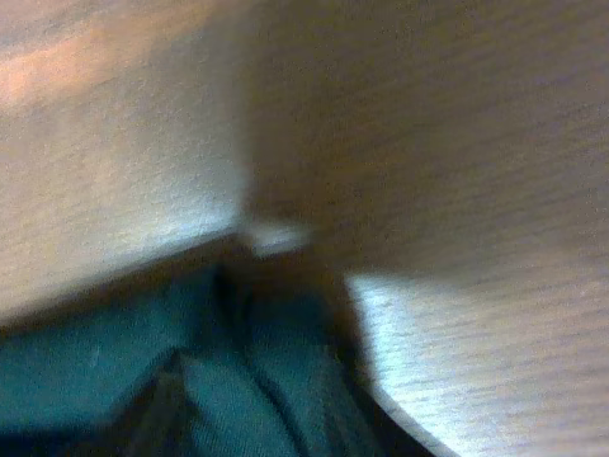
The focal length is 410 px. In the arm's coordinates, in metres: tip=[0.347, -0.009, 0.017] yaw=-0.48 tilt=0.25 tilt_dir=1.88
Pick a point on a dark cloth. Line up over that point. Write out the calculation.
Dark cloth: at (194, 372)
Going straight down, the gripper lands at: (263, 327)
Gap right in the picture ~ -0.021 m
Gap up in the picture ~ -0.018 m
Picture right, in the arm's axes = (cos(yaw), sin(yaw)) = (cos(-0.48), sin(-0.48)) = (0.887, -0.462)
Picture up, in the arm's axes = (-sin(yaw), cos(yaw)) = (0.462, 0.887)
Move = gap right * picture right + gap up * picture up = -0.021 * (0.887, -0.462) + (-0.018) * (0.462, 0.887) = (-0.027, -0.006) m
New position = tip + move = (0.347, -0.009) + (-0.027, -0.006) = (0.320, -0.015) m
Distance to move = sqrt((-0.027)**2 + (-0.006)**2) = 0.028 m
Lined up to begin with (within 0.02 m)? 0.028 >= 0.02, so no
